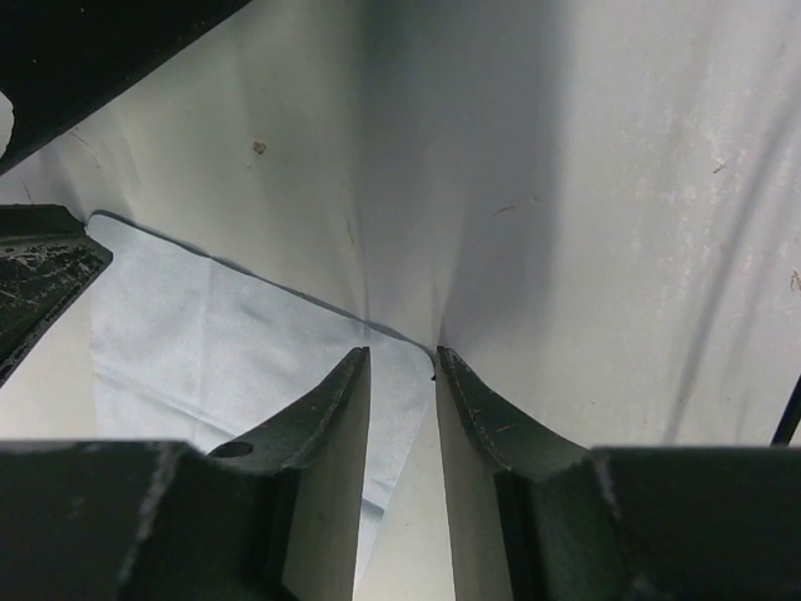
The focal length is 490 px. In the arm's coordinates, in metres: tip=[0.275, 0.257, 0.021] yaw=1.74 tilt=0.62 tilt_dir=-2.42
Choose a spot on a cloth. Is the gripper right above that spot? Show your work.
Cloth: at (204, 349)
Where the gripper would land: (411, 347)
Error right in the picture ≈ -0.083 m
Error up in the picture ≈ -0.013 m
Picture right, in the arm's axes = (cos(yaw), sin(yaw)) = (cos(1.74), sin(1.74)) = (-0.168, 0.986)
Picture up, in the arm's axes = (-sin(yaw), cos(yaw)) = (-0.986, -0.168)
Move = error right * picture right + error up * picture up = -0.083 * (-0.168, 0.986) + (-0.013) * (-0.986, -0.168) = (0.027, -0.080) m
Target = tip + move = (0.275, 0.257) + (0.027, -0.080) = (0.302, 0.177) m
Length of the move = sqrt(0.027^2 + (-0.080)^2) = 0.084 m
Lined up (within 0.02 m)? 0.084 >= 0.02, so no
